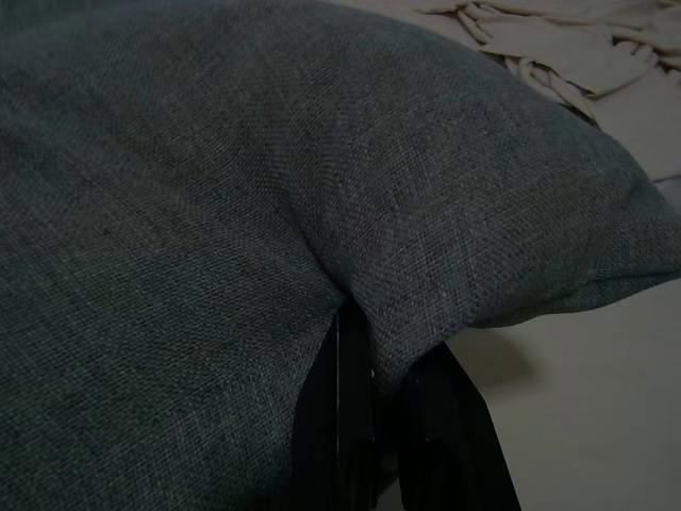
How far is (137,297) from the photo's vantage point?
89 mm

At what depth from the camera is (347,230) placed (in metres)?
0.09

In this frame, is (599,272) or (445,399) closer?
(445,399)

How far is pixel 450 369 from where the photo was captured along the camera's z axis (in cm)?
7.2

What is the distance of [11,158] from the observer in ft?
0.34

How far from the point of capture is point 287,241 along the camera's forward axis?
10.5 cm

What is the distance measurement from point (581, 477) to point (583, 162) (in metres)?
0.19

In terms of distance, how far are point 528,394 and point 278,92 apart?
22.1 cm

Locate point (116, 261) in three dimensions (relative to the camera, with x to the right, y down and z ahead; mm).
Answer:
(-48, 3, 92)

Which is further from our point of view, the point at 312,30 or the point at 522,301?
the point at 312,30

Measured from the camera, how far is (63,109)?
0.12 metres

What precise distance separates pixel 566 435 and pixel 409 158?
212mm

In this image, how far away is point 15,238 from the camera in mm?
90

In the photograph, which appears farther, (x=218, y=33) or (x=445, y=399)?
(x=218, y=33)

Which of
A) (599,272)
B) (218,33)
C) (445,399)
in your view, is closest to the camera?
(445,399)

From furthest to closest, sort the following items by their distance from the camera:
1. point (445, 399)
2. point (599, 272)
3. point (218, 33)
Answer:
point (218, 33) → point (599, 272) → point (445, 399)

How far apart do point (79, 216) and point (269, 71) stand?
0.06 m

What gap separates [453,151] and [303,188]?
0.113 feet

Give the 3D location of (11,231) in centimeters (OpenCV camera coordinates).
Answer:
(-7.0, -0.3, 9.1)

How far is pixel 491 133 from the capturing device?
0.09 metres

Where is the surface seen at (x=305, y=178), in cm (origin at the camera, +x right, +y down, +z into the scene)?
(-0.8, -1.6, 9.9)

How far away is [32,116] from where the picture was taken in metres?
0.11

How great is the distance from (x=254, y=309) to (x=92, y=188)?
1.92 inches
